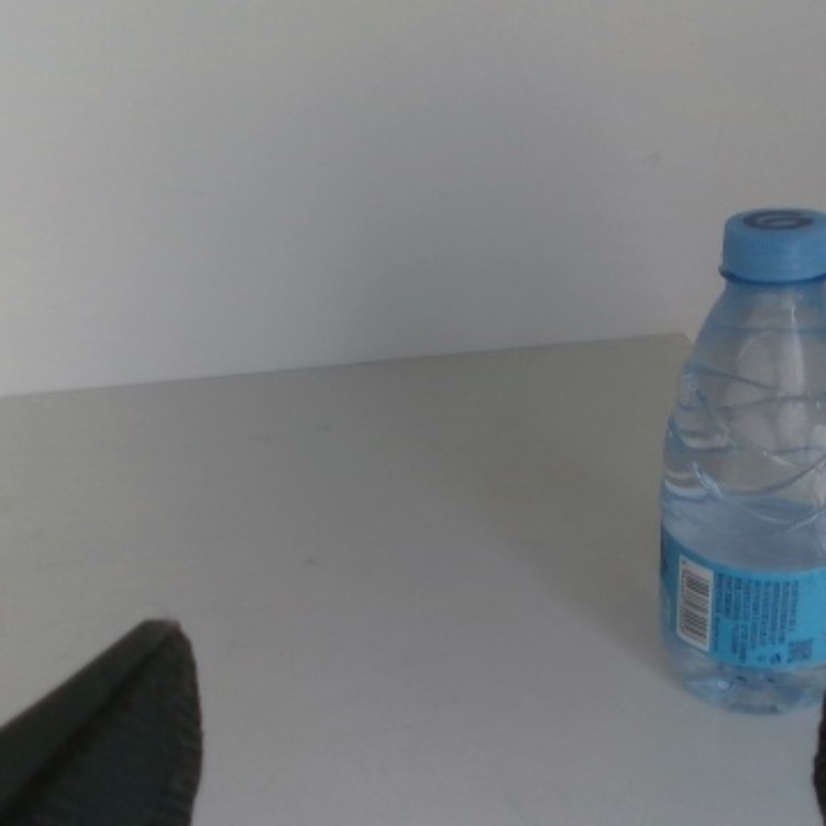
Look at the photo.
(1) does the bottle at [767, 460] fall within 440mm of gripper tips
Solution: yes
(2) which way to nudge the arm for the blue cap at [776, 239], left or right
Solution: right
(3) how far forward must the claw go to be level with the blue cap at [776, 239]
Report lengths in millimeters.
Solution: 197mm
